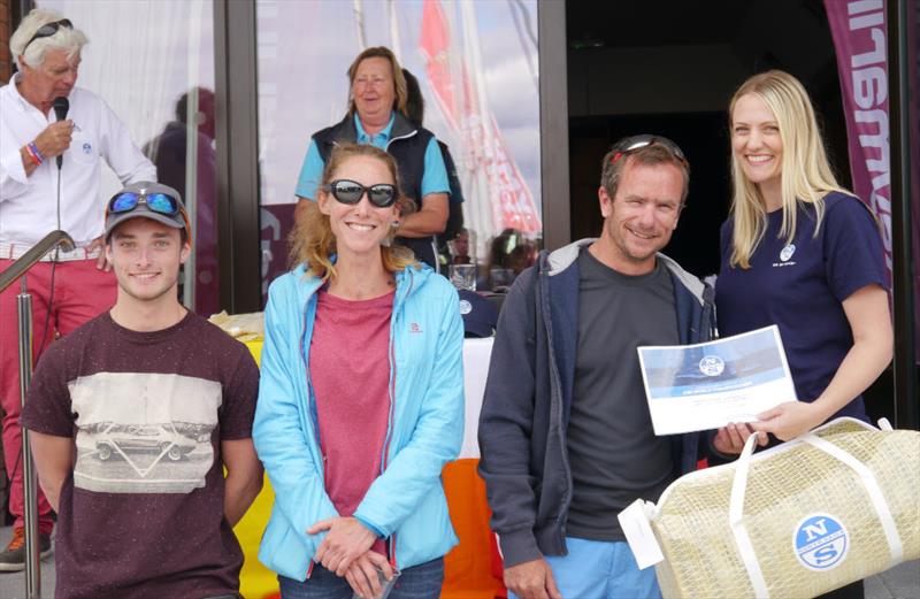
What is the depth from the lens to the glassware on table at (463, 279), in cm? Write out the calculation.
Edges: (449, 277), (477, 277)
Actual span parallel to the image plane ≈ 13.1 cm
Span in pixels = 477 - 449 = 28 px
Focal length ≈ 1000 px
Distance from the camera = focal length × actual span / span in pixels = 1000 × 13.1 / 28 = 467.9 cm
